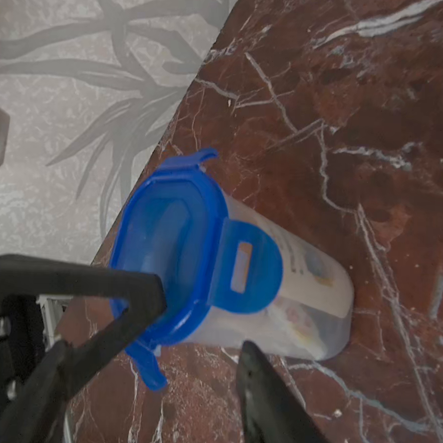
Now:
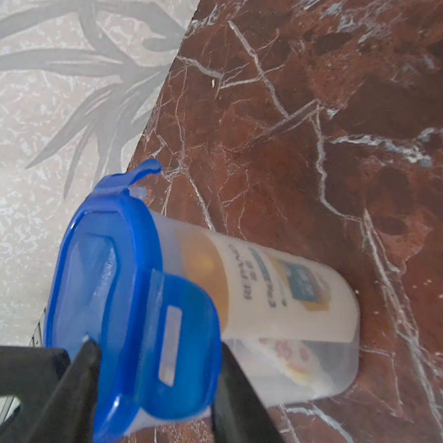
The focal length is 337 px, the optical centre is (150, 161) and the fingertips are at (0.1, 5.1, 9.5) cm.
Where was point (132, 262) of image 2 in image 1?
[205, 212]
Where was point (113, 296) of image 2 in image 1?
[186, 238]
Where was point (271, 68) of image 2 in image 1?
[283, 92]
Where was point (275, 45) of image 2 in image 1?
[287, 75]
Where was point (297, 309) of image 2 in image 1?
[310, 279]
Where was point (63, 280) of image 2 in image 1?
[127, 235]
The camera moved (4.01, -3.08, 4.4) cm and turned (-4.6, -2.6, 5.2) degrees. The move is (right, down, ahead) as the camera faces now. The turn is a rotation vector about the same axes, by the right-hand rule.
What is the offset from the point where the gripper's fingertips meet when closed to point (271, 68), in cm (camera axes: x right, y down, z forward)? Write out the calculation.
Match in image 1: (283, 92)
Lens distortion: small
Corrected for the turn = (283, 92) rotated by (4.6, 2.6, -5.2) degrees = (296, 49)
Parallax in x = 296 - 271 = 25 px
Pixels from centre = 296 - 150 = 146 px
Depth = (focal length * move right - pixels from centre * move ahead) / parallax = (337 * 4.01 - 146 * 4.4) / 25 = (1351.37 - 642.4) / 25 = 708.97 / 25 = 28.4 cm
Right of the camera ≈ 10.2 cm
Down from the camera ≈ -7.3 cm
Offset = (right, down, depth) - fingertips = (10.2, -7.3, 28.4) - (0.1, 5.1, 9.5) = (10.1, -12.4, 18.9) cm
If I closed now, would that point be between the fingertips? no
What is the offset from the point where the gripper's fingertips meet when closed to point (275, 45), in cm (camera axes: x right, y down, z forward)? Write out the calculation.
Match in image 1: (287, 75)
Lens distortion: small
Corrected for the turn = (287, 75) rotated by (4.6, 2.6, -5.2) degrees = (299, 30)
Parallax in x = 299 - 275 = 24 px
Pixels from centre = 299 - 150 = 149 px
Depth = (focal length * move right - pixels from centre * move ahead) / parallax = (337 * 4.01 - 149 * 4.4) / 24 = (1351.37 - 655.6) / 24 = 695.77 / 24 = 29.0 cm
Right of the camera ≈ 10.8 cm
Down from the camera ≈ -9.3 cm
Offset = (right, down, depth) - fingertips = (10.8, -9.3, 29.0) - (0.1, 5.1, 9.5) = (10.7, -14.4, 19.5) cm
If I closed now, would that point be between the fingertips? no
